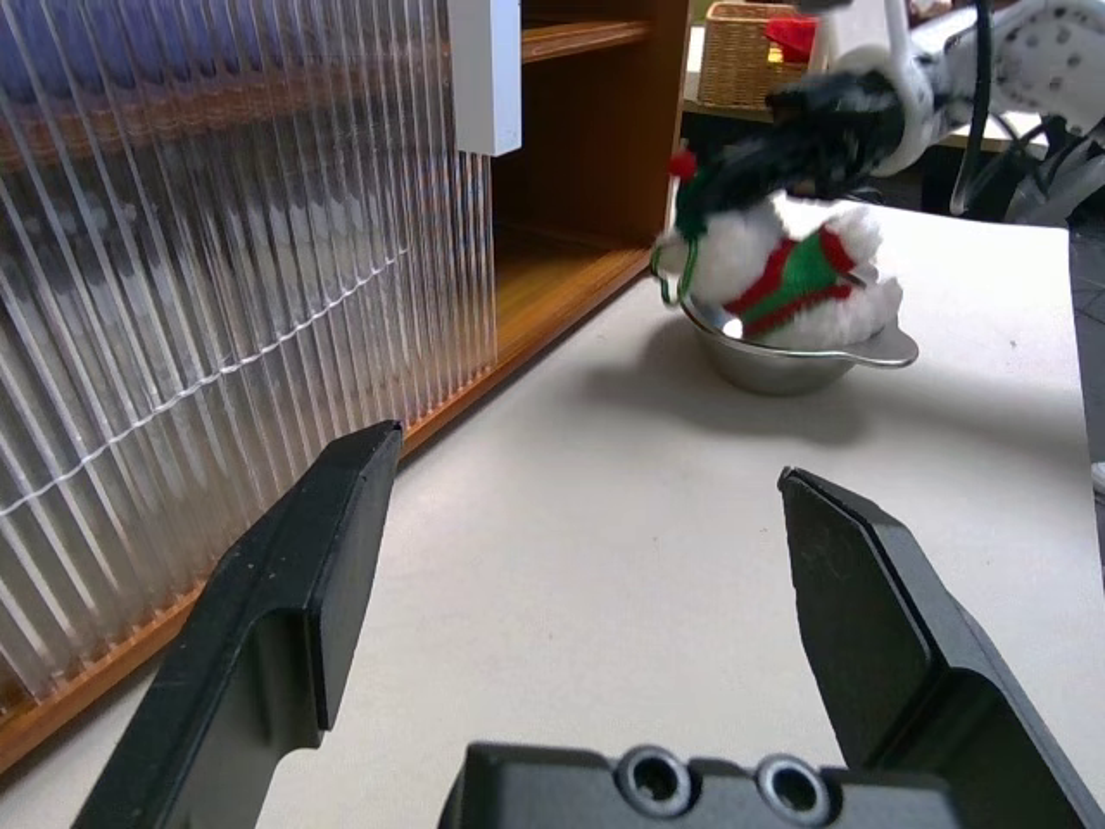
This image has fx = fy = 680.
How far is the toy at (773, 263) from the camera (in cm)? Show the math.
Physical size ≈ 12.9 cm
Endpoints: (669, 231), (899, 303)
Apparent size = √((899 - 669)² + (303 - 231)²) = 241 px
Depth = focal length × physical size / apparent size = 680 × 12.9 / 241 = 36.4 cm
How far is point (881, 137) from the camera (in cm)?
32.9
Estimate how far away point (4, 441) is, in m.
0.17
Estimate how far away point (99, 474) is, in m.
0.20
